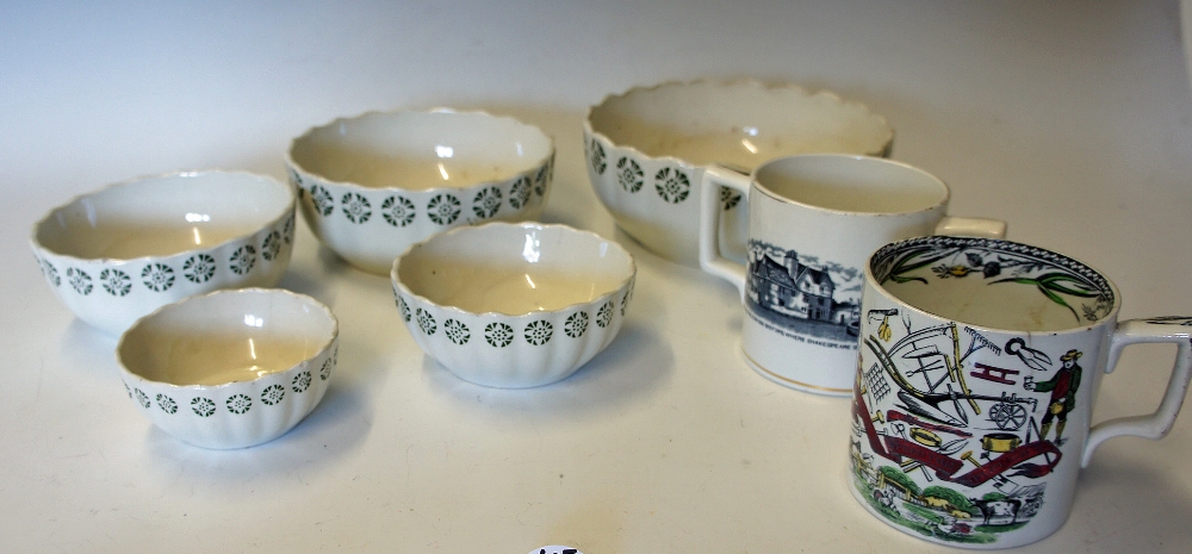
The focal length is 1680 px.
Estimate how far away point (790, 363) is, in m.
0.74
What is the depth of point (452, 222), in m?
0.81
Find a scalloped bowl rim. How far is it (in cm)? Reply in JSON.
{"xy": [725, 85], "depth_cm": 95.7}
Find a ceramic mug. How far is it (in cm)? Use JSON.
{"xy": [819, 254], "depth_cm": 70.6}
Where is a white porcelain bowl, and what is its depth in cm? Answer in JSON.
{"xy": [699, 137], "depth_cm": 95.5}
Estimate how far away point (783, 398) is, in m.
0.74
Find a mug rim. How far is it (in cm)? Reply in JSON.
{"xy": [1003, 247], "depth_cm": 67.4}
